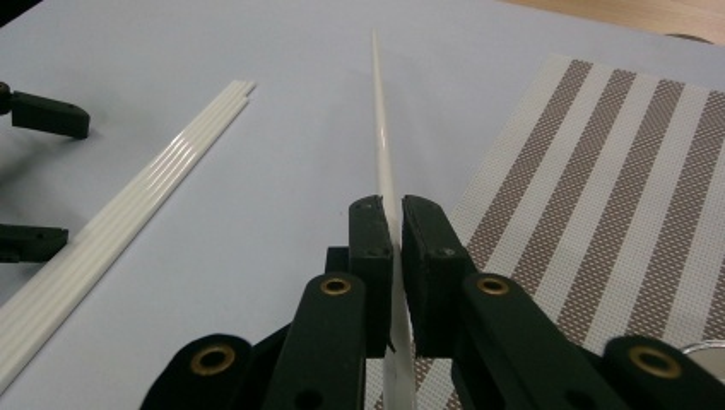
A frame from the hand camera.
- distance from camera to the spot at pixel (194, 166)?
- 22.7 cm.
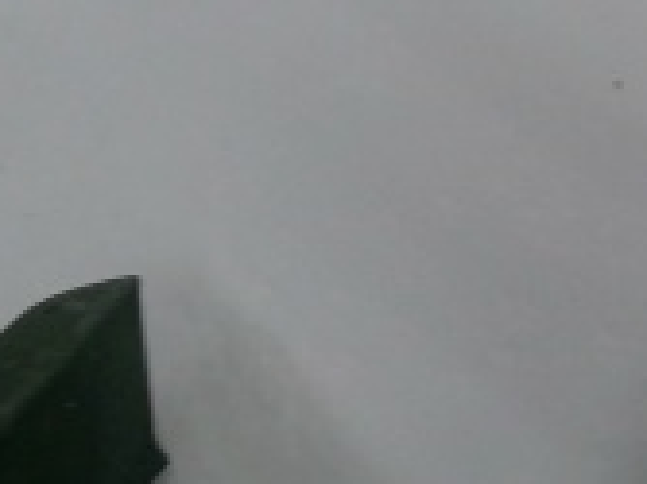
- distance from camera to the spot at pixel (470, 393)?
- 10.2 cm.
